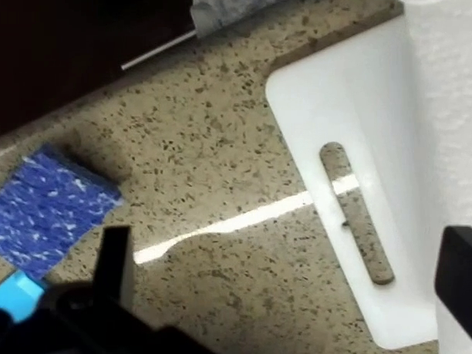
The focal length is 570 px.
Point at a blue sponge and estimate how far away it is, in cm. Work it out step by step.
Position in the image: (44, 212)
Opposite edges: (9, 177), (78, 241)
Size in pixels = sqrt((78 - 9)^2 + (241 - 177)^2) = 94 px
Actual size ≈ 6.8 cm
Depth = focal length * actual size / size in pixels = 570 * 6.8 / 94 = 41.2 cm
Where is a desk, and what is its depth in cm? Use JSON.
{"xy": [218, 298], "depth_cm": 44.8}
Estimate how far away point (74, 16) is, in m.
0.92
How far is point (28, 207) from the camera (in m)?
0.40
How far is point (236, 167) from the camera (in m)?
0.39
